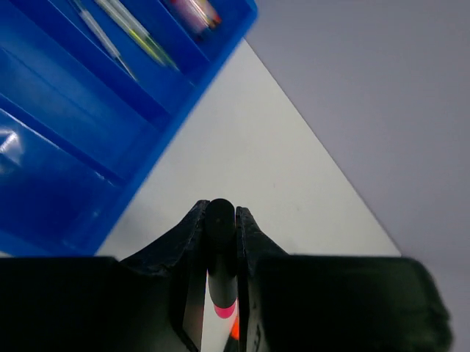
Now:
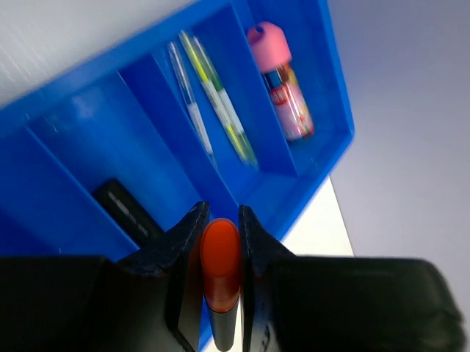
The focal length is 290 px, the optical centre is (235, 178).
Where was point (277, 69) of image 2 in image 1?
out of view
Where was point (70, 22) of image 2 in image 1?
out of view
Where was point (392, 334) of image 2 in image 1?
on the gripper
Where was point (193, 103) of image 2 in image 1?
[84, 11]
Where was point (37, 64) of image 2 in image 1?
out of view
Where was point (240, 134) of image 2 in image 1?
[147, 37]
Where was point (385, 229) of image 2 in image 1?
[340, 115]
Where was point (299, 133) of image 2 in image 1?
[204, 24]
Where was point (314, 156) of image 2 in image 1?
[221, 40]
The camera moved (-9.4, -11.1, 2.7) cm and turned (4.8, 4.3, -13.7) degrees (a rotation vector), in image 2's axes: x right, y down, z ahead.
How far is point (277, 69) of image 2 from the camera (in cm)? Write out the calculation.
Same point in image 1: out of view, so can't triangulate
Depth ≈ 28.9 cm
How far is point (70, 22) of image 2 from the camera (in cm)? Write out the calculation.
Same point in image 1: out of view, so can't triangulate
Depth ≈ 19.8 cm
